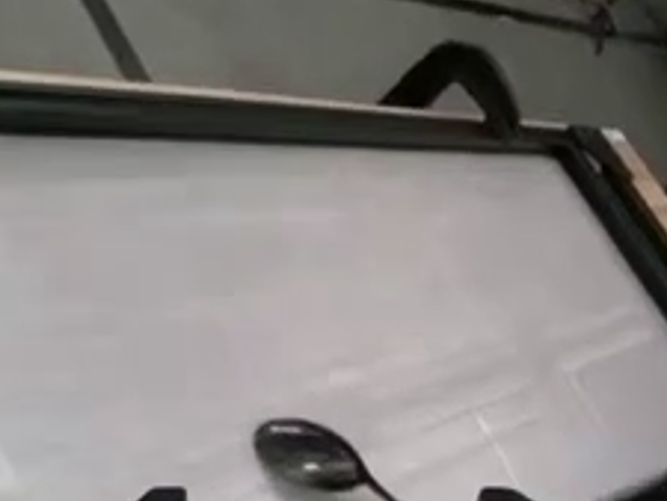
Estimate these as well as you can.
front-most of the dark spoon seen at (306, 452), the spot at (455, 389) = the dark spoon seen at (306, 452)
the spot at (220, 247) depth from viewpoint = 19.9 in
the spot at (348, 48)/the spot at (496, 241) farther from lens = the spot at (348, 48)
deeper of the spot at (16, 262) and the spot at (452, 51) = the spot at (452, 51)
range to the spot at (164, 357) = 17.0 in
